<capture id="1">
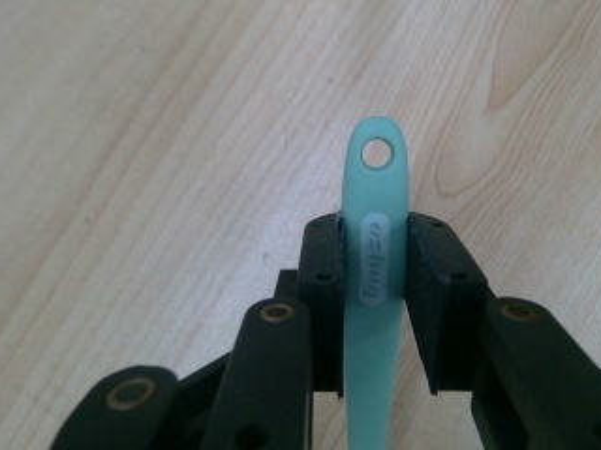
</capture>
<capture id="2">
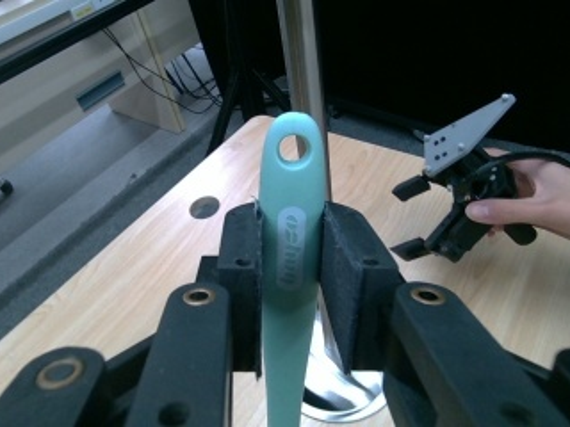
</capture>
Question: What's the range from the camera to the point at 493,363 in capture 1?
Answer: about 65 millimeters

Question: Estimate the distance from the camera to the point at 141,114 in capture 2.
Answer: about 1886 millimeters

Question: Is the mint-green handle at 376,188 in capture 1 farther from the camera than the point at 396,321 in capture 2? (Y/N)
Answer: Y

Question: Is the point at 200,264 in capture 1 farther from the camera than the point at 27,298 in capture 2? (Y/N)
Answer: N

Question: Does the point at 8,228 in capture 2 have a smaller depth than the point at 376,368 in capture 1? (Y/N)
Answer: N

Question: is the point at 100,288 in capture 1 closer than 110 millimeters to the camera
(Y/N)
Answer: N

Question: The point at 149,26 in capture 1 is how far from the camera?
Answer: about 186 millimeters

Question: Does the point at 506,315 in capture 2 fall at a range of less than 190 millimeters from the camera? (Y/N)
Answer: N

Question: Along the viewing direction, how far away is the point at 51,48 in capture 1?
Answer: about 192 millimeters

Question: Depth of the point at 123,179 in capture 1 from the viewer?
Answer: about 183 millimeters

